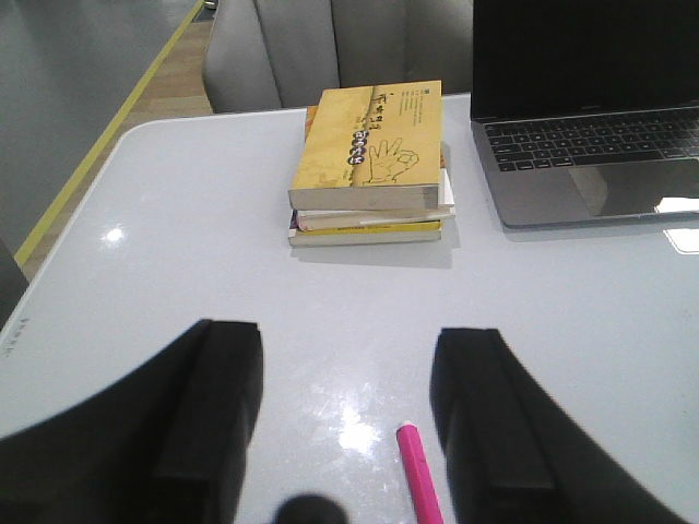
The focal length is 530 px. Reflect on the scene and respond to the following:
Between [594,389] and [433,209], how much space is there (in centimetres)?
20.5

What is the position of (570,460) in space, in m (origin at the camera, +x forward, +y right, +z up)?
(0.075, 0.030, -0.031)

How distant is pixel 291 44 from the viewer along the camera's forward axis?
3.181 feet

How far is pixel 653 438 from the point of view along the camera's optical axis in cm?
36.4

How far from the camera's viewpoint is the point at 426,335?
0.447 meters

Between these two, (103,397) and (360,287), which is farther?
(360,287)

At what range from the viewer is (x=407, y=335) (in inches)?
17.66

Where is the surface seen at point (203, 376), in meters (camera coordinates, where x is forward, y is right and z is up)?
(0.095, -0.026, -0.024)

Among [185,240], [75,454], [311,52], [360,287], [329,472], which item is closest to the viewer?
[75,454]

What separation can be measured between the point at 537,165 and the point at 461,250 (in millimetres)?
157

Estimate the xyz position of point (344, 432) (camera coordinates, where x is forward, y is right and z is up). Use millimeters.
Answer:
(389, -4, -141)

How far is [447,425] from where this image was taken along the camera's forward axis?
3.86 inches

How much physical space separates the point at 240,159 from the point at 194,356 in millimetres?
606

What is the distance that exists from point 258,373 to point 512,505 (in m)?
0.054

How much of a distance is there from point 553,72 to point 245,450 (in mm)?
657

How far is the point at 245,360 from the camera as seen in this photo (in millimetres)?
100

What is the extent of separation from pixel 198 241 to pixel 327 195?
15.5 cm

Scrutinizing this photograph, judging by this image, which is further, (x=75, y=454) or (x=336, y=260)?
(x=336, y=260)

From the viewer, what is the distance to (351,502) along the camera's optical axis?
0.351 m

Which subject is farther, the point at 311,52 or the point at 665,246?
the point at 311,52

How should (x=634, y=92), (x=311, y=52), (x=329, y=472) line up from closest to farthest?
1. (x=329, y=472)
2. (x=634, y=92)
3. (x=311, y=52)

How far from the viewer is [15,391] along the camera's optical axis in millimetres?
444

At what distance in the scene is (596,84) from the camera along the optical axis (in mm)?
656
